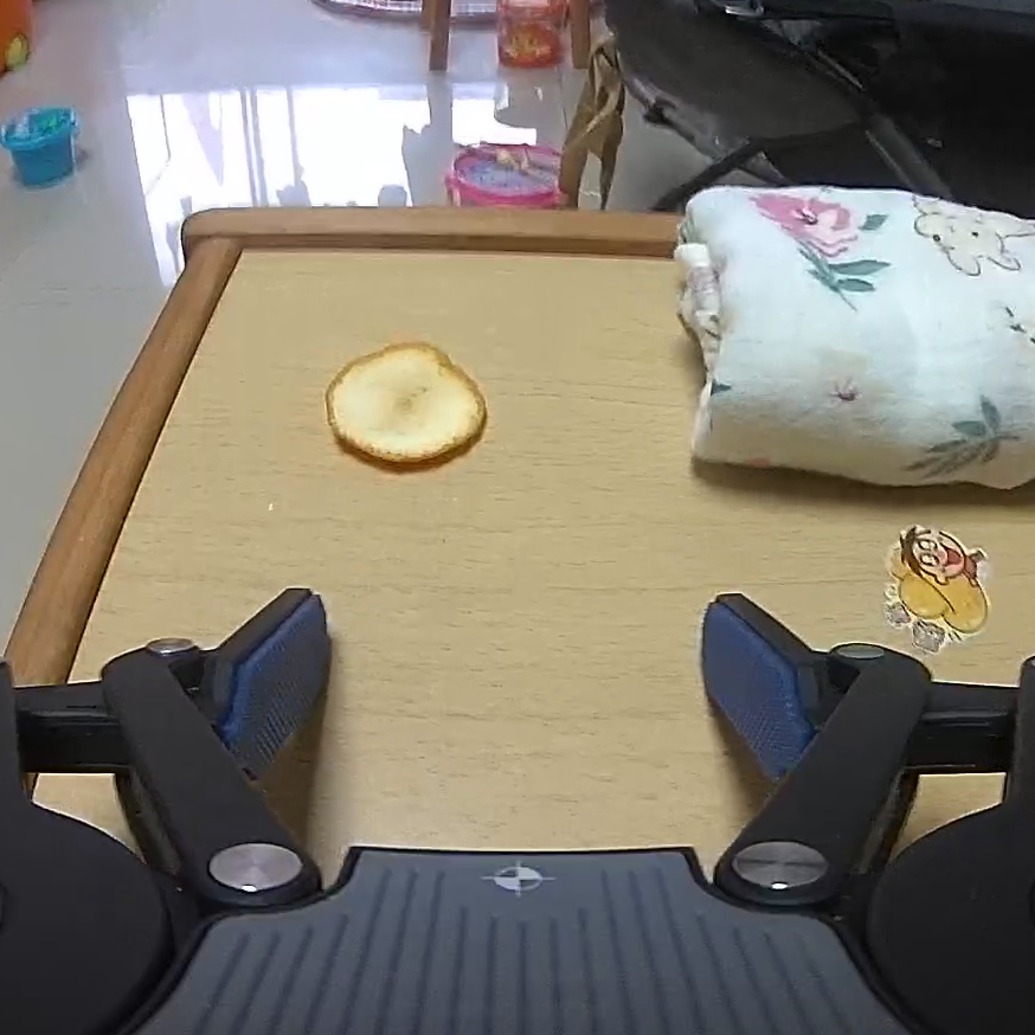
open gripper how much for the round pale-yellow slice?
About 0.044 metres.
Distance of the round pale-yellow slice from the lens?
About 0.251 metres.
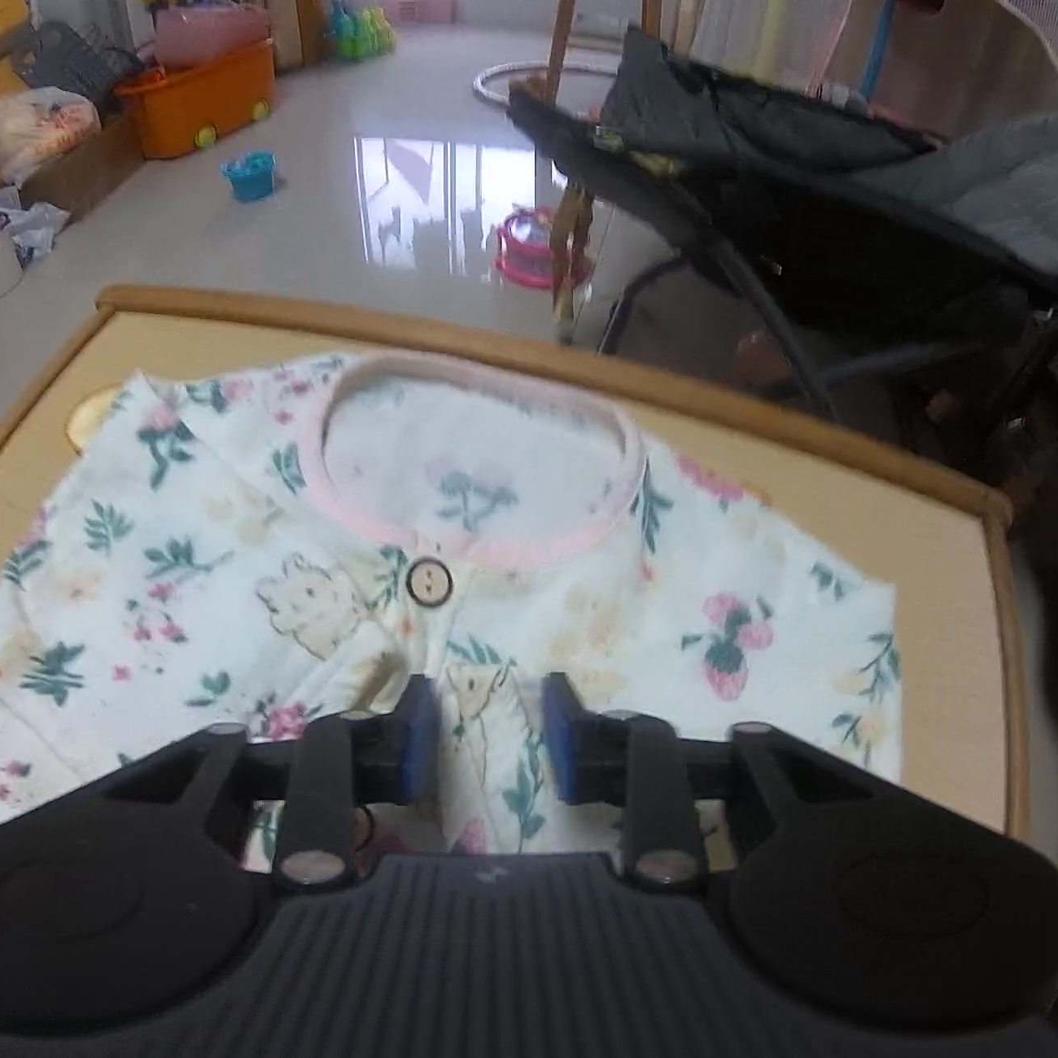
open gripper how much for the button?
About 0.016 metres.
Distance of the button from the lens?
About 0.188 metres.
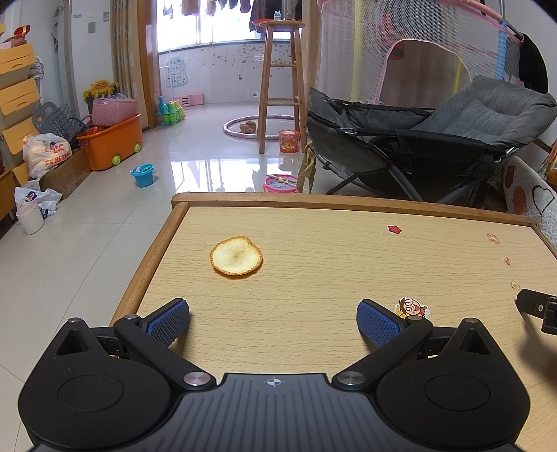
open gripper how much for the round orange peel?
About 0.040 metres.
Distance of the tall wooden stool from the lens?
About 1.463 metres.
